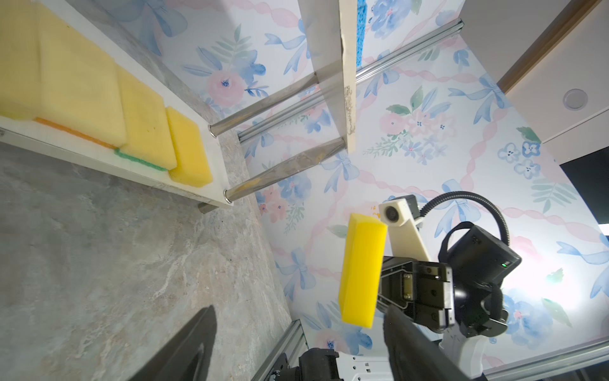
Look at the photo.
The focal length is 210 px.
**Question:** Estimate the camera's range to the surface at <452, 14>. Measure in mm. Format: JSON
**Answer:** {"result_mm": 798}

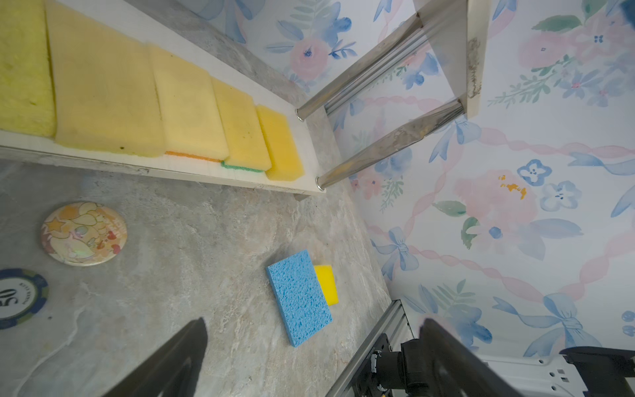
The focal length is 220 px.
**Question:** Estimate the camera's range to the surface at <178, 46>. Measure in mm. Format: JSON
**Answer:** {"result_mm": 291}

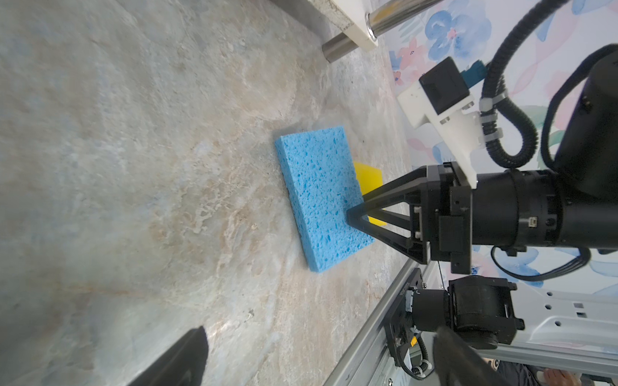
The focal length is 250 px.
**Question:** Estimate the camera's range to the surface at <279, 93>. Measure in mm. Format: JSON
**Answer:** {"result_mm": 249}

